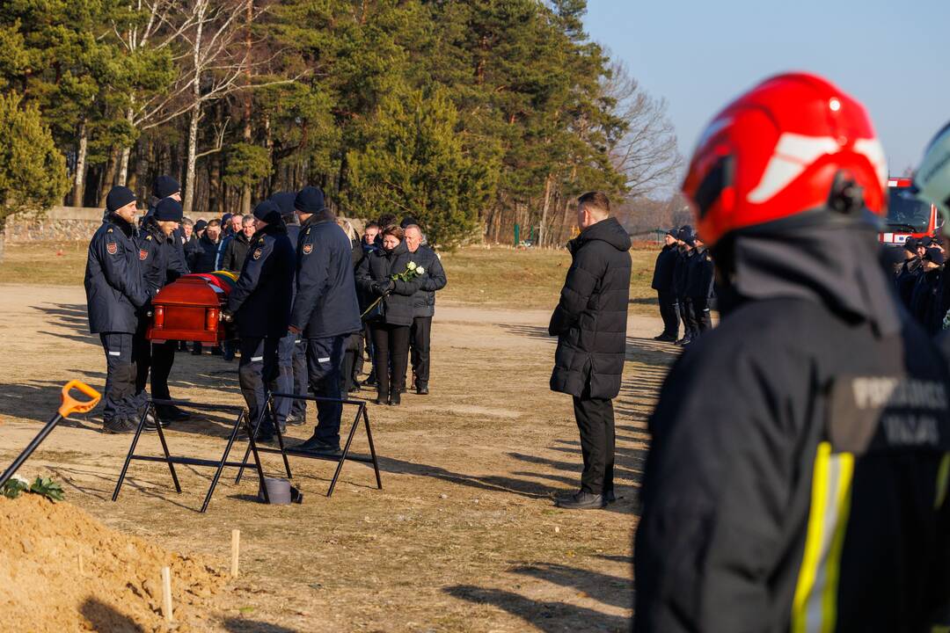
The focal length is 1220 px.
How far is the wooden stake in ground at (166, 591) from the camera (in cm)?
537.1
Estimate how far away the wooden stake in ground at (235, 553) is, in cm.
624.2
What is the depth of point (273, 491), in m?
8.000
